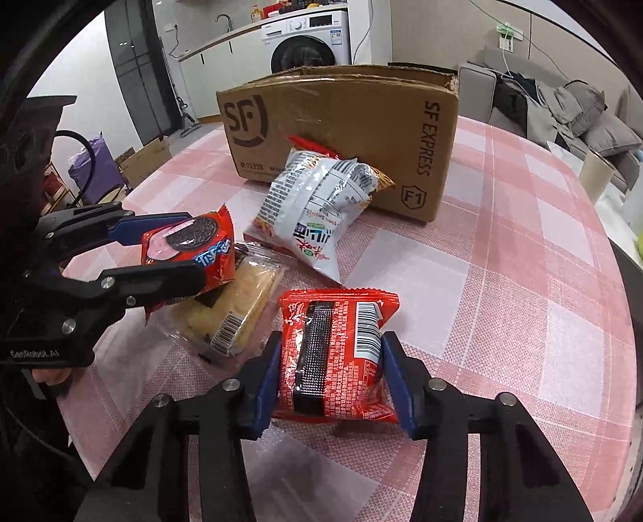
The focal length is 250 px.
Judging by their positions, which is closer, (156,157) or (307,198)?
(307,198)

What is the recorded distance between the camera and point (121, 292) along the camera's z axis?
7.3 centimetres

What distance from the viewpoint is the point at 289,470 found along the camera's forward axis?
107 millimetres

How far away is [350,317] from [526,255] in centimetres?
19.0

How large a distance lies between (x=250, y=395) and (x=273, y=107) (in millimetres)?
212

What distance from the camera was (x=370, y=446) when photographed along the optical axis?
4.46 inches

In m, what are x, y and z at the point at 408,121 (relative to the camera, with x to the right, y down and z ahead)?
(0.051, -0.107, 0.138)

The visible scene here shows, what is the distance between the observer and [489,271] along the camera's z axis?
0.569 ft

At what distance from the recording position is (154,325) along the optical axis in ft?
0.540

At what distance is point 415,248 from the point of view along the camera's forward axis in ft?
0.631

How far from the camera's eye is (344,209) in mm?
163

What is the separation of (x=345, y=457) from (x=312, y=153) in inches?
7.81

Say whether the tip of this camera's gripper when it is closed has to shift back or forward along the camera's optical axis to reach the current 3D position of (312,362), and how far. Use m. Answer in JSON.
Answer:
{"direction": "back", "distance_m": 0.026}

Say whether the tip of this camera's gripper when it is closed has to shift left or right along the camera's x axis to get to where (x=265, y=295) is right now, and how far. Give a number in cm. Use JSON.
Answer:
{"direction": "left", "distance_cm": 4.8}

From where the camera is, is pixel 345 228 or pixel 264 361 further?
pixel 345 228

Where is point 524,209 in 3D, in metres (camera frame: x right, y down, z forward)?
(0.225, -0.081, 0.219)

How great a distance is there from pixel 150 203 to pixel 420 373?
40.4 centimetres

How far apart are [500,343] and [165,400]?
0.625 ft

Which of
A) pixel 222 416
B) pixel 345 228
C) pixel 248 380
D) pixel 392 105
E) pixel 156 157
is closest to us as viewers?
pixel 222 416

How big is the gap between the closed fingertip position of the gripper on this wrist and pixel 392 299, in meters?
0.040

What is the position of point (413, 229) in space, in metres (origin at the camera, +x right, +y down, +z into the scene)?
(0.070, -0.042, 0.205)

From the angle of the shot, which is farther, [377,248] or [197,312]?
[377,248]

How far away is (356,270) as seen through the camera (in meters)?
0.184

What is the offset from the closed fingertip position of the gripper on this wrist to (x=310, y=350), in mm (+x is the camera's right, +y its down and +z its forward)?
(-12, -4, -22)

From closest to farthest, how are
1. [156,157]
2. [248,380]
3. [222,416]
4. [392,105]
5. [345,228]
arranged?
[222,416] < [248,380] < [392,105] < [345,228] < [156,157]

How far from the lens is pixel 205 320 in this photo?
0.484ft

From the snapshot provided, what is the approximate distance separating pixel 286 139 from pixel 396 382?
0.686ft
